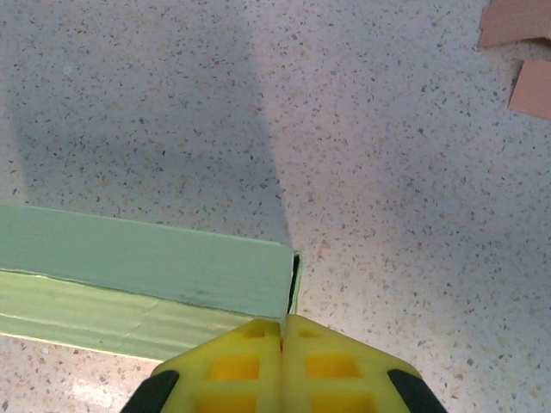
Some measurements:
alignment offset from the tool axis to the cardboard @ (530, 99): right by 166 millimetres and up by 40 millimetres
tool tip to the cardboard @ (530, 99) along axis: 164 millimetres
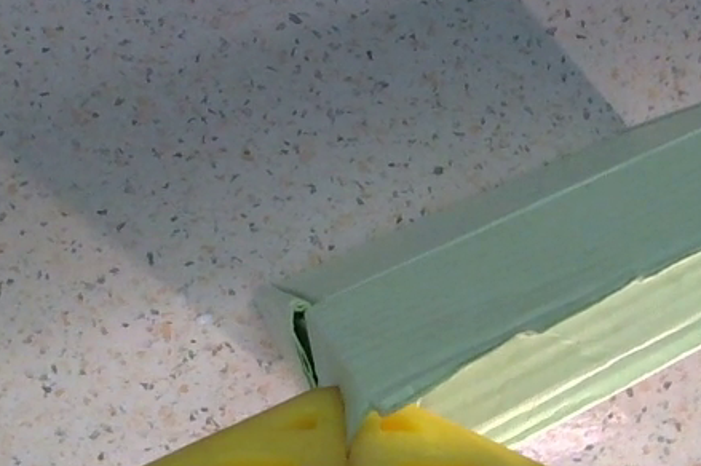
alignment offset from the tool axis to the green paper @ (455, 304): right by 17 millimetres and up by 14 millimetres
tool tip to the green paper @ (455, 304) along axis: 12 millimetres
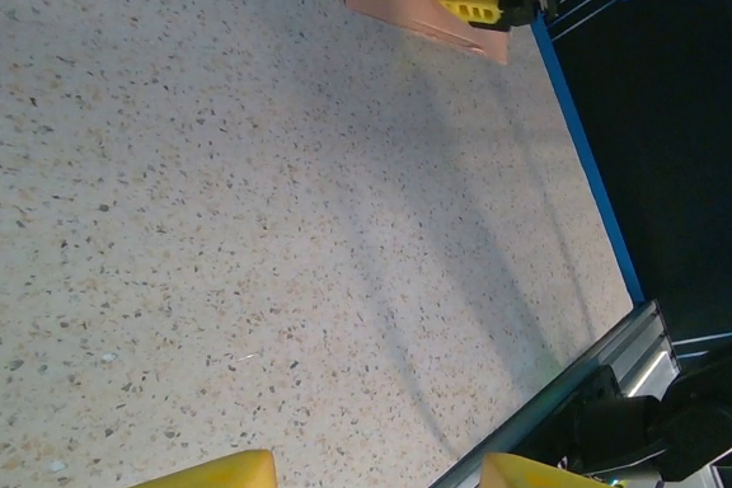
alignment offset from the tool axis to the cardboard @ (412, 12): right by 25 millimetres and up by 99 millimetres
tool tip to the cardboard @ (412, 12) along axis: 398 millimetres
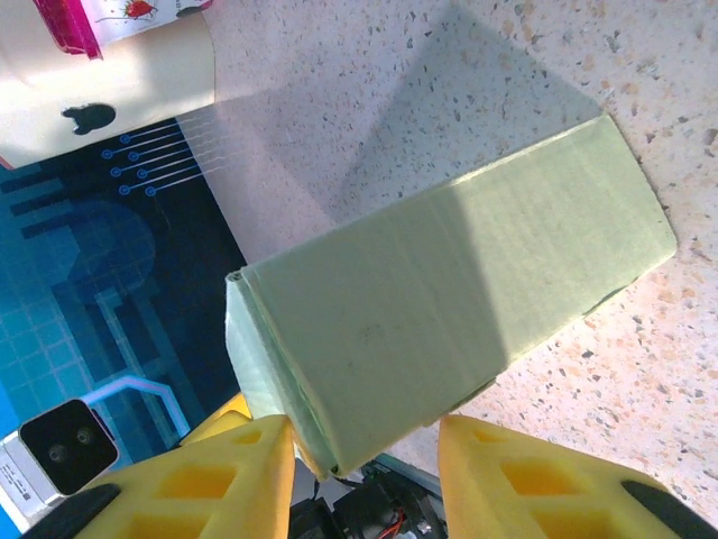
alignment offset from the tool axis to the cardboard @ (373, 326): right by 1 millimetre and up by 27 millimetres
